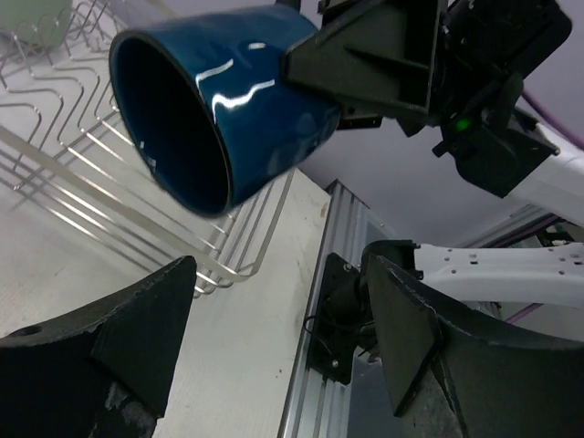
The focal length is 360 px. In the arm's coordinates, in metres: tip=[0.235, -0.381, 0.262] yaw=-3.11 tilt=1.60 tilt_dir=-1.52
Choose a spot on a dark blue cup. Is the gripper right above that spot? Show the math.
Dark blue cup: at (215, 122)
Where the gripper would land: (102, 417)
Offset right in the image ≈ -0.051 m (measured in the arm's xy plane; from this camera angle, the point appears right of the landing spot)
Offset up in the image ≈ 0.031 m
Image right, in the arm's axes = (cos(yaw), sin(yaw)) = (cos(-3.11), sin(-3.11)) = (-1.000, -0.032)
Image up, in the arm's axes = (-sin(yaw), cos(yaw)) = (0.032, -1.000)
Move = offset right × image right + offset up × image up = -0.051 × (-1.000, -0.032) + 0.031 × (0.032, -1.000) = (0.052, -0.029) m
New position = tip + move = (0.235, -0.381) + (0.052, -0.029) = (0.287, -0.410) m
Distance to move = √(0.052² + (-0.029)²) = 0.060 m
Lined up (within 0.02 m)? 0.060 ≥ 0.02, so no
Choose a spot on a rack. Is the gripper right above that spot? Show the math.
Rack: at (53, 130)
Where the gripper would land: (102, 417)
Offset right in the image ≈ -0.153 m
Offset up in the image ≈ 0.261 m
Image right, in the arm's axes = (cos(yaw), sin(yaw)) = (cos(-3.11), sin(-3.11)) = (-1.000, -0.032)
Image up, in the arm's axes = (-sin(yaw), cos(yaw)) = (0.032, -1.000)
Move = offset right × image right + offset up × image up = -0.153 × (-1.000, -0.032) + 0.261 × (0.032, -1.000) = (0.161, -0.256) m
New position = tip + move = (0.235, -0.381) + (0.161, -0.256) = (0.396, -0.637) m
Distance to move = √(0.161² + (-0.256)²) = 0.302 m
Lined up (within 0.02 m)? 0.302 ≥ 0.02, so no
